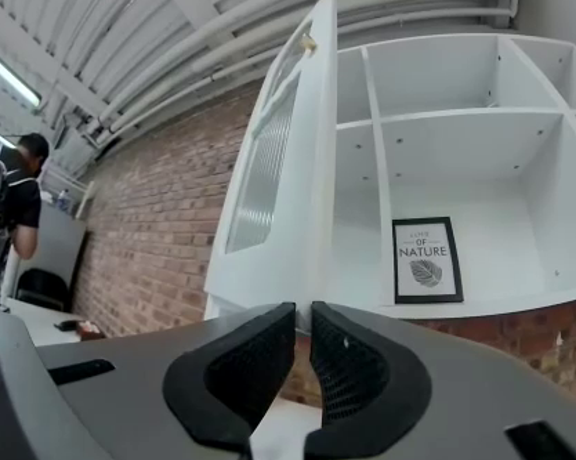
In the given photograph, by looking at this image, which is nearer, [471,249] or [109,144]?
[471,249]

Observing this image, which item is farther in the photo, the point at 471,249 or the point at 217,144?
the point at 217,144

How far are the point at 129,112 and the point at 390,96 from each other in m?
2.135

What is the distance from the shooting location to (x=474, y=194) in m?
0.401

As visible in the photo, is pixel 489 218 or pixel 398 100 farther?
pixel 398 100

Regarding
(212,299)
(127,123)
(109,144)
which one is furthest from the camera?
(109,144)

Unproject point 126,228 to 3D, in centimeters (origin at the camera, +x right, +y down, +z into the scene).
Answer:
(-107.8, 1.7, 121.8)

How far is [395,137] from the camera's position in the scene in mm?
343

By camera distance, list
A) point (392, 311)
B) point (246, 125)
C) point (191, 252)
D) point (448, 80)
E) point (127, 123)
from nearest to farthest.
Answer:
point (392, 311)
point (448, 80)
point (191, 252)
point (246, 125)
point (127, 123)

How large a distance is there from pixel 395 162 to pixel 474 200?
232mm

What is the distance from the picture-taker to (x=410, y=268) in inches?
16.43

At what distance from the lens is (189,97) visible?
1.371 meters

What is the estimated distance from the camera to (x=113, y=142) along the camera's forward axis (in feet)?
7.291

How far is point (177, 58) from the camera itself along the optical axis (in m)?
1.010

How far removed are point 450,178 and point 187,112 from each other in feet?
5.930

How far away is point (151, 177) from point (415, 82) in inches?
62.10

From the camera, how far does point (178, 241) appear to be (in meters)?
0.919

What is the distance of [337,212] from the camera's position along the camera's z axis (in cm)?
54.8

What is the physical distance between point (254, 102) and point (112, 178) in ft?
5.775

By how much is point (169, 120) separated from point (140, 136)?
571 mm

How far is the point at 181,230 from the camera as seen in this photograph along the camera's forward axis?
3.075 feet

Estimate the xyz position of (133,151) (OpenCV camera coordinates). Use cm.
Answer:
(-155.4, -73.7, 173.1)

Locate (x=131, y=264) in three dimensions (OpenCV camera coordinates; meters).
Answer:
(-0.886, 0.216, 1.053)
